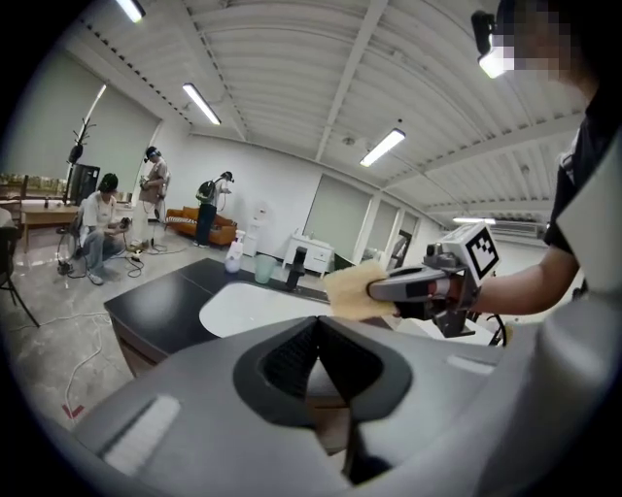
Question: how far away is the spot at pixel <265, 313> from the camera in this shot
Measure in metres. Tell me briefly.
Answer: In camera coordinates, the spot at pixel <265, 313> has a depth of 0.383 m.

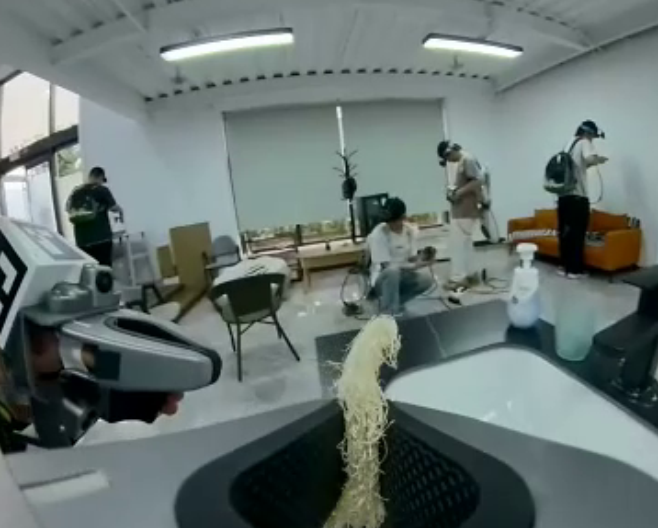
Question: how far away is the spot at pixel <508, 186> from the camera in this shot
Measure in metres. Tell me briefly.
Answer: In camera coordinates, the spot at pixel <508, 186> has a depth of 3.961 m.

